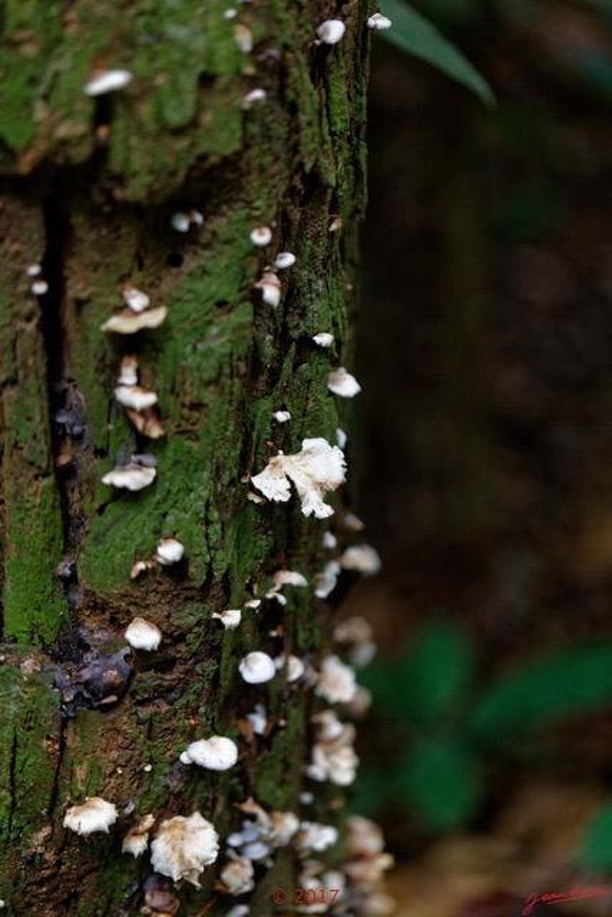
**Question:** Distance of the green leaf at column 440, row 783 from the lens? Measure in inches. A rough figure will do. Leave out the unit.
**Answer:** 30

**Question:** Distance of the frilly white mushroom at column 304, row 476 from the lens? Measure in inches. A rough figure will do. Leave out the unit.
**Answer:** 17

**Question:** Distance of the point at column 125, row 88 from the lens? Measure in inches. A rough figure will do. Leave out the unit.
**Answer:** 15

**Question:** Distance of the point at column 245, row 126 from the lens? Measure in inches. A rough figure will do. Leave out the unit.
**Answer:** 16

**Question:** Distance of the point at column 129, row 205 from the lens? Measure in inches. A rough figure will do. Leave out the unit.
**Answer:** 16

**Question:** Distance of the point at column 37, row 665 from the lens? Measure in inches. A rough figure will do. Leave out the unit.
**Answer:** 17

